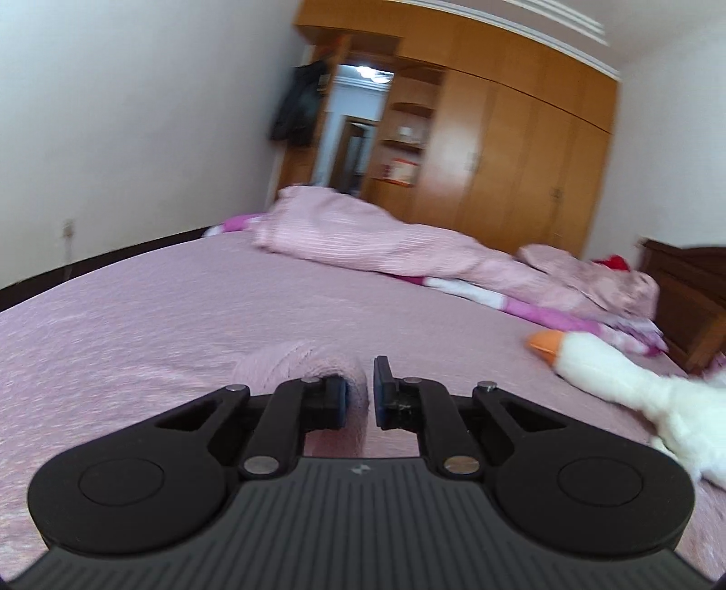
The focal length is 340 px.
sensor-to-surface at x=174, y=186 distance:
198 cm
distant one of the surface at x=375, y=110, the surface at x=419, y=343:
the surface at x=375, y=110
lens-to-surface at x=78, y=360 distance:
33 cm
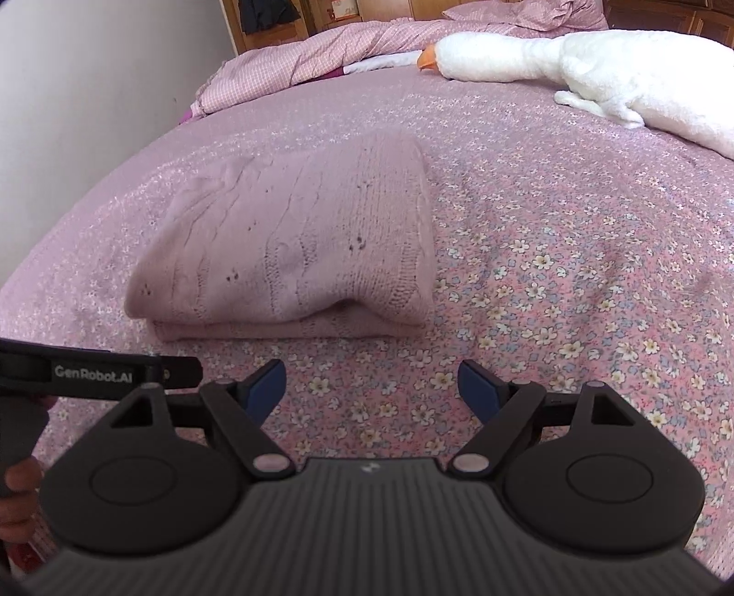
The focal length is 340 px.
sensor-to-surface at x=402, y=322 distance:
17 cm
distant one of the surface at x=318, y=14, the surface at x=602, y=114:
the surface at x=318, y=14
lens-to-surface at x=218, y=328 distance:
20 cm
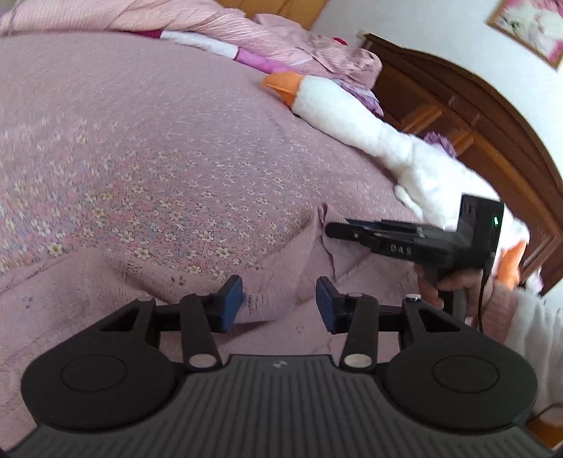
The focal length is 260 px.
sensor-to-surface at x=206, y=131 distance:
34 cm
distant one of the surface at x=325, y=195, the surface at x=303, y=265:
the surface at x=325, y=195
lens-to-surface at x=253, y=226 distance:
26 cm
